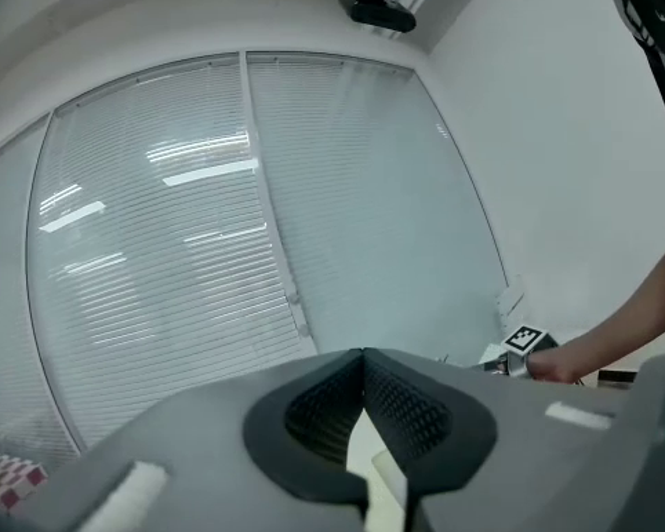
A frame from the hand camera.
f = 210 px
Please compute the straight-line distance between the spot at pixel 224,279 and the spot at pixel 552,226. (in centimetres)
148.4cm or so.

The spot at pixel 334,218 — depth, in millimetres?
Estimated at 736mm.

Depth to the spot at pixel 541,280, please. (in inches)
I'd estimate 32.0in.

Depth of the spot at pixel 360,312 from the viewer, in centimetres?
The camera is 72.3cm from the spot at pixel 360,312.

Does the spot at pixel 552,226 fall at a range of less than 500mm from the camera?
no

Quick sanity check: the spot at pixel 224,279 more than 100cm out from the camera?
no

